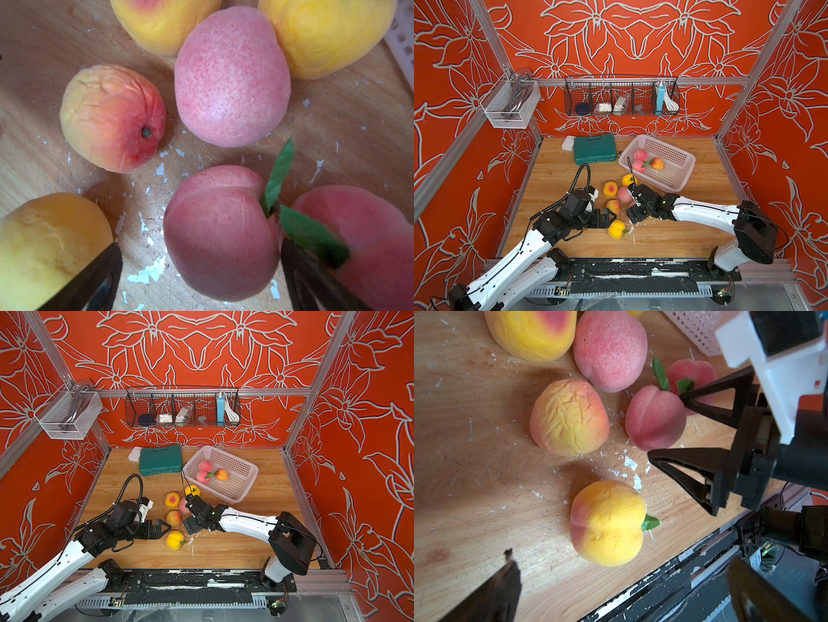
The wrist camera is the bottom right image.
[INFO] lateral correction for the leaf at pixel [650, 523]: 3 cm to the right
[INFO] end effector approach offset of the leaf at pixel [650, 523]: 10 cm
